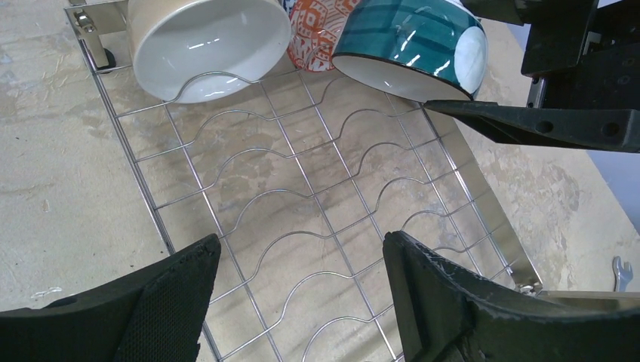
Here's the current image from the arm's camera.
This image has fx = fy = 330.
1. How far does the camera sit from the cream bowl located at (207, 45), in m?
around 0.26 metres
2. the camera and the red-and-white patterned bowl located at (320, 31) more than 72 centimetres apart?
no
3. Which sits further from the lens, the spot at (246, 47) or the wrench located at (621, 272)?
the wrench located at (621, 272)
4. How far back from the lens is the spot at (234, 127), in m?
around 0.32 metres
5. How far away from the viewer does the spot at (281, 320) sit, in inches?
around 11 inches
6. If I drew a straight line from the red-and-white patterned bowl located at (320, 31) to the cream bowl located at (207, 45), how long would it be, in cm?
around 12 centimetres
